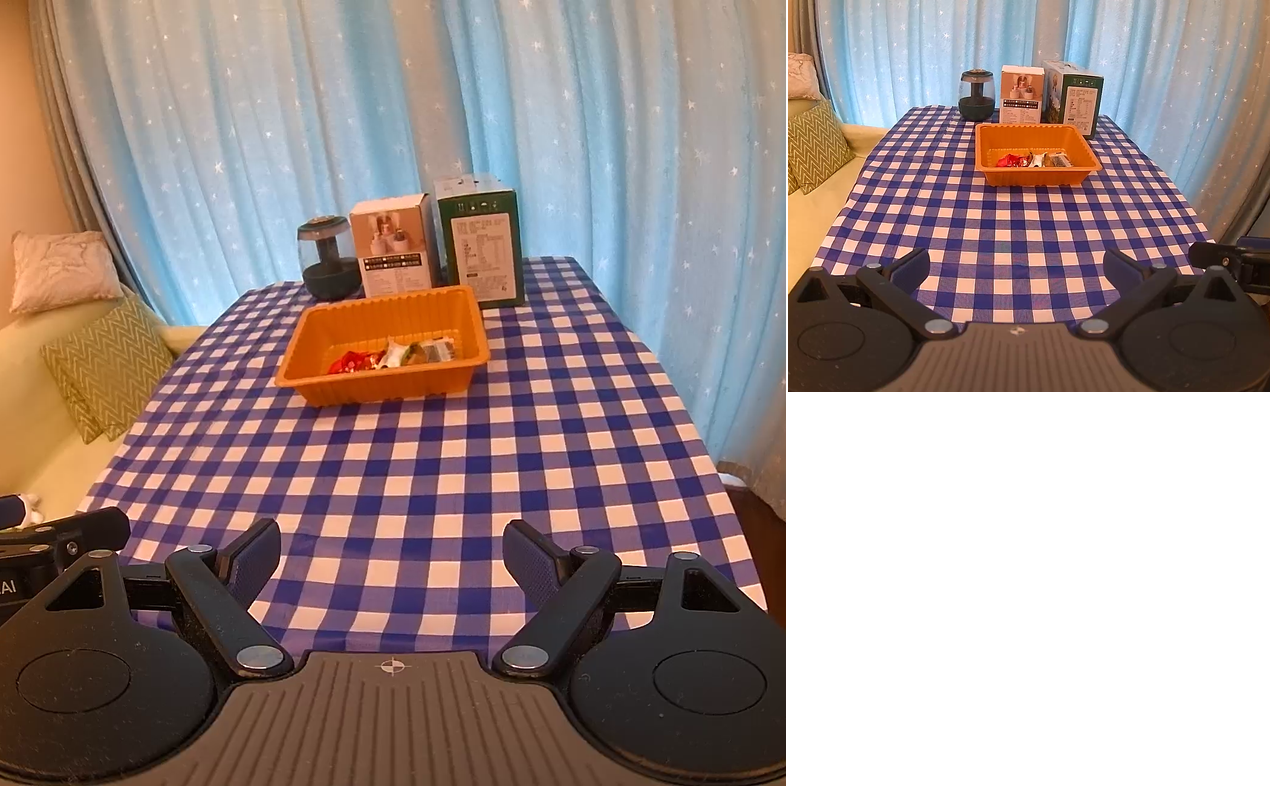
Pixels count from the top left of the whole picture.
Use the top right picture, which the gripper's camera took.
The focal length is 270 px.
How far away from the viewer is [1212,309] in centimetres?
5.9

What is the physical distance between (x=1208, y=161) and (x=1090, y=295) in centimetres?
116.3

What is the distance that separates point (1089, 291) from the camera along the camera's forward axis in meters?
0.395

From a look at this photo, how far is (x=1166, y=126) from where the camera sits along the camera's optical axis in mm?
1049

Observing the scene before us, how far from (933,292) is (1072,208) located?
32.5 centimetres

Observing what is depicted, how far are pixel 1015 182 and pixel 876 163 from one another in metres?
0.371

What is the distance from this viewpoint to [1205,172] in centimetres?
118.1

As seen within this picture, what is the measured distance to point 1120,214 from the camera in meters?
0.553

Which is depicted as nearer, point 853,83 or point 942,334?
point 942,334

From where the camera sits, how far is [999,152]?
705 mm

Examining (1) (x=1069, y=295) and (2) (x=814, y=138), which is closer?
(1) (x=1069, y=295)

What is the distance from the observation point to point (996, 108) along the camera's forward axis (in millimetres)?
979

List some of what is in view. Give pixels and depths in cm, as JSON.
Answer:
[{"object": "sofa", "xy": [792, 238], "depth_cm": 74.9}, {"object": "white box", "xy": [1023, 94], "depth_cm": 79.7}, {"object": "green box", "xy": [1074, 99], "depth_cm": 73.5}, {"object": "orange tray", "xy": [1036, 176], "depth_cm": 57.9}, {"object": "green zigzag cushion", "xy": [810, 147], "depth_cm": 95.9}, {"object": "worktop", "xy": [1010, 216], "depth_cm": 51.9}]

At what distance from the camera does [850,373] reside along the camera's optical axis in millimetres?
37

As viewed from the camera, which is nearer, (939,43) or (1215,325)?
(1215,325)

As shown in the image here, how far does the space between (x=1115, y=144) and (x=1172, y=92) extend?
17.70 inches

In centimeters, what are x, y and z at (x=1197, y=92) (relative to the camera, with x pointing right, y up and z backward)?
(72.5, 42.9, -91.0)

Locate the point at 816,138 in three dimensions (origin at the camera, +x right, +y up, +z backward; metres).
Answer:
(-1.054, 0.277, -0.988)
